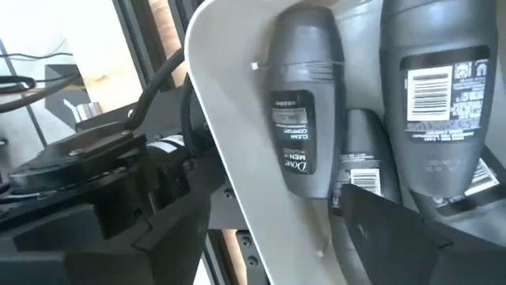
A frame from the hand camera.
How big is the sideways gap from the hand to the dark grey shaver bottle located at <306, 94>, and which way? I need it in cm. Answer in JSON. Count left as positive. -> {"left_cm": -1.6}
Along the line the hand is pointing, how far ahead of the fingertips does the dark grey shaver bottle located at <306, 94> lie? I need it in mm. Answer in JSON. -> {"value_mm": 34}
